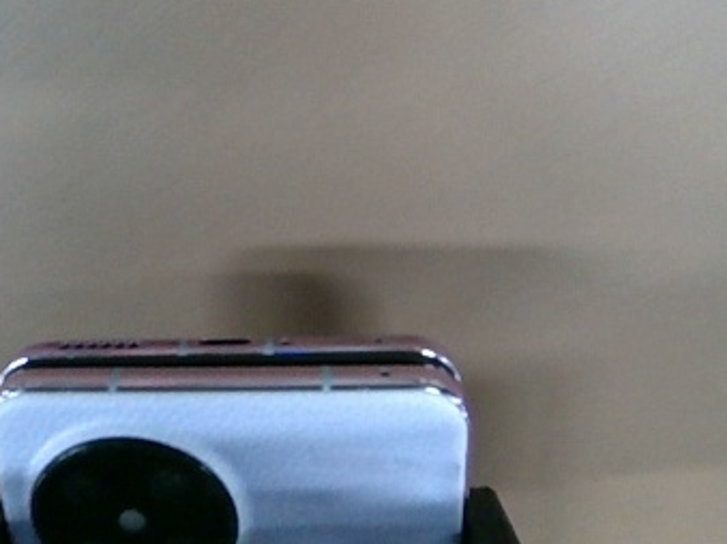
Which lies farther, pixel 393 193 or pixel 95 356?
pixel 393 193

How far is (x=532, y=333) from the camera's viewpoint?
0.572 feet

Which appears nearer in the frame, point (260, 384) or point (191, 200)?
point (260, 384)

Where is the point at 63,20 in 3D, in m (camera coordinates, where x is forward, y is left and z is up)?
(0.155, 0.059, 0.049)

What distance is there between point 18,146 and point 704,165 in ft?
0.44

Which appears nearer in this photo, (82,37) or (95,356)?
(95,356)

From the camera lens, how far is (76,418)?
123 mm

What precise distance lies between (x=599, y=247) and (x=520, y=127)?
29 mm

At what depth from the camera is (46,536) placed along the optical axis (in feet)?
0.43

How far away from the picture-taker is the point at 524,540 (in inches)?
7.62

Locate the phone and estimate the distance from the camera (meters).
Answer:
(232, 540), 0.133 meters

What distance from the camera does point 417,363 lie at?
134mm

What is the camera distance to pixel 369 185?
6.47 inches

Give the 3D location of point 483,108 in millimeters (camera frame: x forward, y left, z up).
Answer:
(158, -23, 31)

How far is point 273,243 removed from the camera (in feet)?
0.56

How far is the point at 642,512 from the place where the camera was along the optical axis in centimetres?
18.9

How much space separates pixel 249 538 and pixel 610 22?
0.358ft

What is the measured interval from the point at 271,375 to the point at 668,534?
0.11 m
